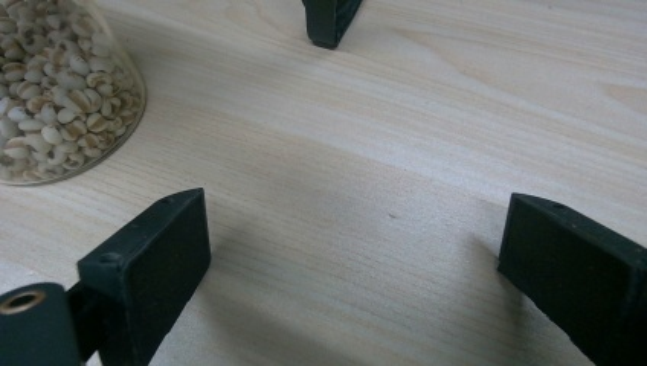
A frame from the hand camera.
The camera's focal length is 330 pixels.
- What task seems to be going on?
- A gripper with open jaws is being moved over a table, perhaps to pick something up.
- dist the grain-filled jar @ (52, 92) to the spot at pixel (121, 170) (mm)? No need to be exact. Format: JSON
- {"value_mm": 30}
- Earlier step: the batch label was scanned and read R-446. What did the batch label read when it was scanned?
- R-446
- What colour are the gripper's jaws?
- Black or very dark green
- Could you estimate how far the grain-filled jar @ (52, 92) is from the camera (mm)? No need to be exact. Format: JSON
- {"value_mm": 101}
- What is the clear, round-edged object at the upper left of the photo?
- A container of grains
